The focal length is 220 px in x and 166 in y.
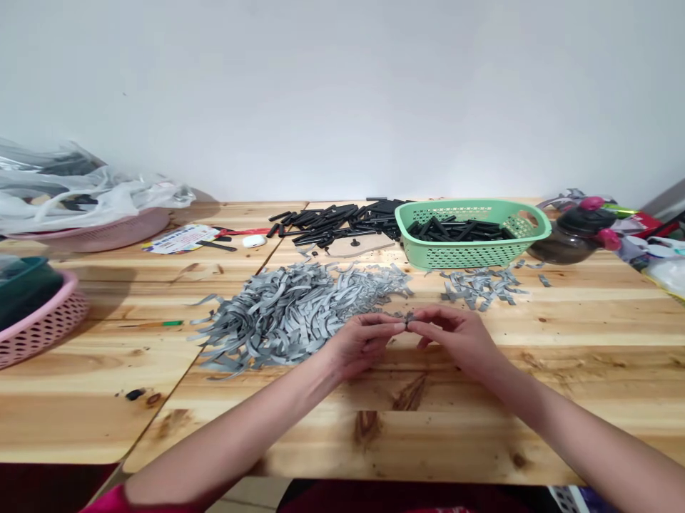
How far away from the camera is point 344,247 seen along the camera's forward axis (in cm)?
54.2

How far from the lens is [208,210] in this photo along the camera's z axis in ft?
2.796

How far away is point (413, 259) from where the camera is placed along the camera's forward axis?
437 millimetres

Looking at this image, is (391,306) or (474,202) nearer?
(391,306)

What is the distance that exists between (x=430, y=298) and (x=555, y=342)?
0.667ft

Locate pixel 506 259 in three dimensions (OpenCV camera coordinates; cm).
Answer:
(32.4, 0.8, 38.7)

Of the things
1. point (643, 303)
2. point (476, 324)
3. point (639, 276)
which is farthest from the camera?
point (639, 276)

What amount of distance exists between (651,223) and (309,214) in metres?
1.163

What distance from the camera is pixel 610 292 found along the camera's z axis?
0.327m

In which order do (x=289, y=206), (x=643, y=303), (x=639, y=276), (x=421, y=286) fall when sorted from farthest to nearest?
(x=289, y=206)
(x=421, y=286)
(x=639, y=276)
(x=643, y=303)

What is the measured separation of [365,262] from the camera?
1.631 ft

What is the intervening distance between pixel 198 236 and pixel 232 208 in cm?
20.4

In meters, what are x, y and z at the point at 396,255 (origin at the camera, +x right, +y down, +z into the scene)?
(0.128, -0.003, 0.500)

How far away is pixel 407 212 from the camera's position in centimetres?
49.2

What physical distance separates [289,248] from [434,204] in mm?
374

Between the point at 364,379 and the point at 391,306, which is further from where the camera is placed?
the point at 391,306

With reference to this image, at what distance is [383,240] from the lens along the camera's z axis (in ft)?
1.767

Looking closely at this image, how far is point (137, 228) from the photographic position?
0.672 metres

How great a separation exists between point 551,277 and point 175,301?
2.433 ft

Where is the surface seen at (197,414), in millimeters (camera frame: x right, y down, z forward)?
(-173, 259, 317)

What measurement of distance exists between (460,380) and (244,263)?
510 millimetres

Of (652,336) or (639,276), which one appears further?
(639,276)

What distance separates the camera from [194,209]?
875mm
